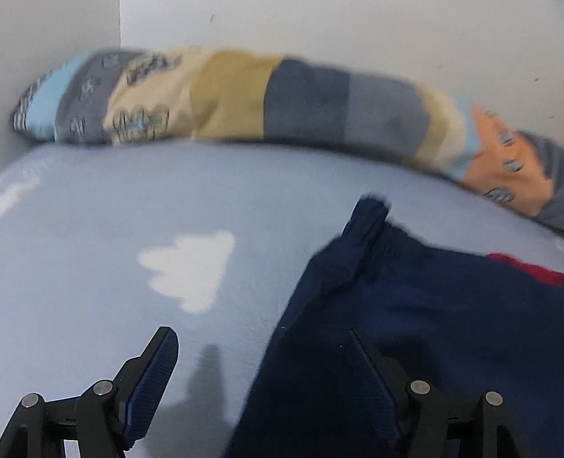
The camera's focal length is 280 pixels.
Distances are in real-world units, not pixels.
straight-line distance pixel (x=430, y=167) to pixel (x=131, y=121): 48.0 cm
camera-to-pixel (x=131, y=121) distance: 38.6 cm
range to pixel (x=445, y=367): 13.5 cm
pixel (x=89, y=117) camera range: 37.9 cm
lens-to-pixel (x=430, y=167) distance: 37.5 cm
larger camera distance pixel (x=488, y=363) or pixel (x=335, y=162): pixel (x=335, y=162)
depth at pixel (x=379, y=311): 16.5 cm
